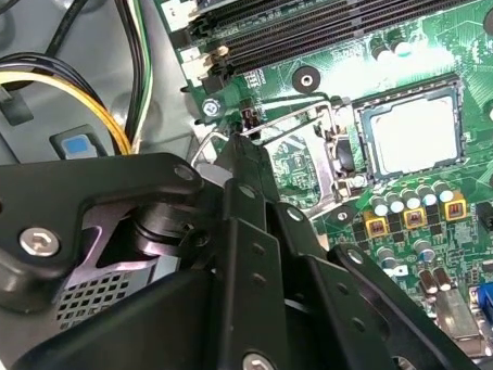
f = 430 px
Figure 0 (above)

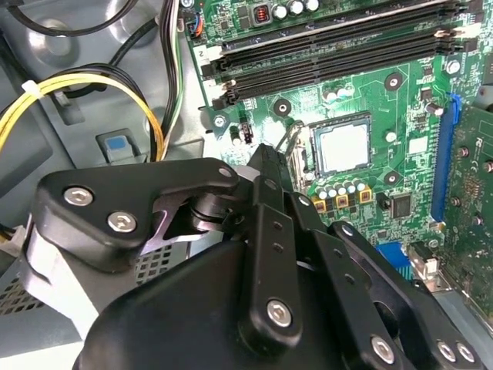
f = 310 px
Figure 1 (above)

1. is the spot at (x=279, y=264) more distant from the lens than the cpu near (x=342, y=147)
no
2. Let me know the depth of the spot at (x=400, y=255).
0.259 metres
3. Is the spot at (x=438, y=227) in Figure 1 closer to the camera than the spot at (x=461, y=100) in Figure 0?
no
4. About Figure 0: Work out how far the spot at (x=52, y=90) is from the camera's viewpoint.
0.206 metres
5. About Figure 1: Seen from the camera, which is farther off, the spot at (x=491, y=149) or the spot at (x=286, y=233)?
the spot at (x=491, y=149)
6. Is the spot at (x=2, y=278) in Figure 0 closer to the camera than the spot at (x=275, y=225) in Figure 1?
yes
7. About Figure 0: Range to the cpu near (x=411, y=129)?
0.192 metres
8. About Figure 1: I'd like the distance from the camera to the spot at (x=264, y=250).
0.079 metres
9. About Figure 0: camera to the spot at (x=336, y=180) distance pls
0.210 metres
